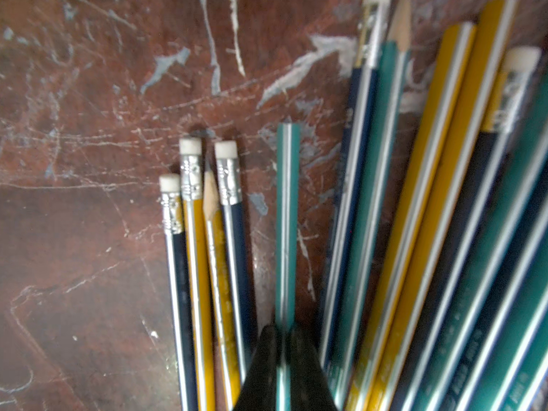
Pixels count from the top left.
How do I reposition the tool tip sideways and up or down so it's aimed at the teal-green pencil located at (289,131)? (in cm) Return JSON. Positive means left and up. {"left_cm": -0.1, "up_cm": 7.1}
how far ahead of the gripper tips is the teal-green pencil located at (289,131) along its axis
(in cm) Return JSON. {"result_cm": 1.4}
